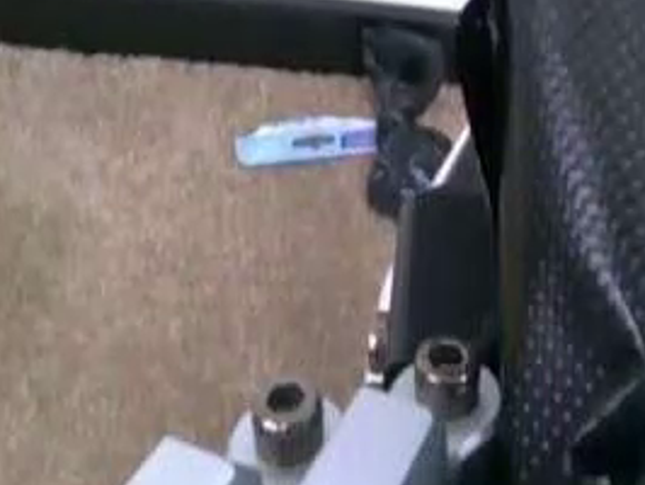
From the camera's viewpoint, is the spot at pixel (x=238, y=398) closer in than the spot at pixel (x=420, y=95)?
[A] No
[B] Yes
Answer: B
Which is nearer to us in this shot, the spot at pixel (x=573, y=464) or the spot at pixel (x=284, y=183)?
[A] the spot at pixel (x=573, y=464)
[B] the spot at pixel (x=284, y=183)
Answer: A
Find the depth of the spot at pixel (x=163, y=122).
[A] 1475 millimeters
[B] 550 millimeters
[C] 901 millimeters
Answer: B
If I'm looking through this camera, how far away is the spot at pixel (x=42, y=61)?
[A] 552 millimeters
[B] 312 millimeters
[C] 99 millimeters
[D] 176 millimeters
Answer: A
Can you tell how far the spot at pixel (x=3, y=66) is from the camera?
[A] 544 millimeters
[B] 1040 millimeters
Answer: A
